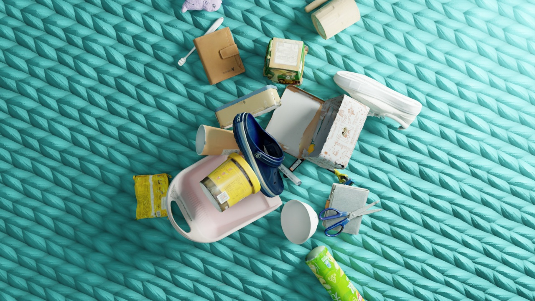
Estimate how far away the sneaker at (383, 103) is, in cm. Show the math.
Opposite edges: (333, 76), (416, 118)
True size across the line of sight ≈ 24.9 cm
Size in pixels = √((416 - 333)² + (118 - 76)²) = 93 px
Focal length ≈ 380 px
Distance from the camera = focal length · true size / size in pixels = 380 · 24.9 / 93 = 101.7 cm
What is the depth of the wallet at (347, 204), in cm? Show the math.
Opposite edges: (355, 186), (343, 232)
True size across the line of sight ≈ 13.1 cm
Size in pixels = √((355 - 343)² + (232 - 186)²) = 48 px
Distance from the camera = focal length · true size / size in pixels = 380 · 13.1 / 48 = 103.7 cm
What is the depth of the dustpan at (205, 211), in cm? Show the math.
Opposite edges: (195, 241), (277, 195)
True size across the line of sight ≈ 24.7 cm
Size in pixels = √((277 - 195)² + (241 - 195)²) = 94 px
Distance from the camera = focal length · true size / size in pixels = 380 · 24.7 / 94 = 99.9 cm
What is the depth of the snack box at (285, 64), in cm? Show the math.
Opposite edges: (288, 39), (281, 83)
True size across the line of sight ≈ 12.0 cm
Size in pixels = √((288 - 281)² + (83 - 39)²) = 45 px
Distance from the camera = focal length · true size / size in pixels = 380 · 12.0 / 45 = 101.3 cm
